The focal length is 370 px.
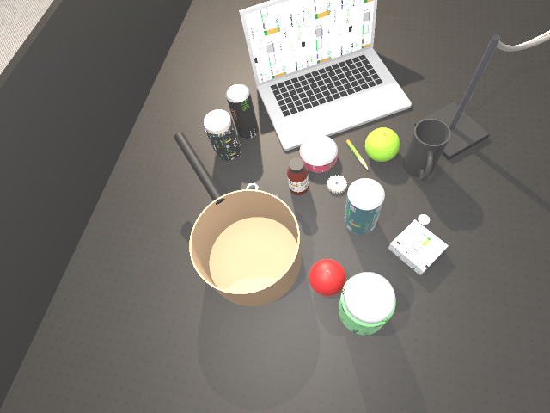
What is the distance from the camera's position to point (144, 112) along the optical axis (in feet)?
3.20

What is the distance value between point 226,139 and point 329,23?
0.38 meters

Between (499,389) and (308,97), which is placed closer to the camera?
(499,389)

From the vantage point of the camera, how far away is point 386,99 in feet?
2.92

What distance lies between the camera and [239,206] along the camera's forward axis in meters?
0.75

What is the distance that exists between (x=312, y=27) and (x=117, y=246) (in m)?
0.68

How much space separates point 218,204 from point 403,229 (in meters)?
0.38

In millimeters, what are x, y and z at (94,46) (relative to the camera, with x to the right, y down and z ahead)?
(-416, -369, 840)

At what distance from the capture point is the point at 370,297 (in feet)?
1.89

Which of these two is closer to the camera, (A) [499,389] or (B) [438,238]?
(A) [499,389]

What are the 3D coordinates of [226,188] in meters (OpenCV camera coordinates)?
(-0.112, -0.043, 0.840)

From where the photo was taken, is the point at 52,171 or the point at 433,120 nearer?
the point at 433,120

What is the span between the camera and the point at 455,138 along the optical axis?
32.00 inches

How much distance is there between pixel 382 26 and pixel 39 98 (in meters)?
0.87

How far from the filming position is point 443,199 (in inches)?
30.21

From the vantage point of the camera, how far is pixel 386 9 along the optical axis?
3.456ft

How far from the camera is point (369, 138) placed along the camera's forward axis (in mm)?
791

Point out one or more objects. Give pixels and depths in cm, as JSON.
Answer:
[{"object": "jar", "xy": [366, 303], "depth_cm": 57.2}, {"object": "bottle", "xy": [297, 176], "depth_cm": 74.8}, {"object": "can", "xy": [242, 110], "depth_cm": 80.4}, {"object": "laptop", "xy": [319, 66], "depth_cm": 96.4}]
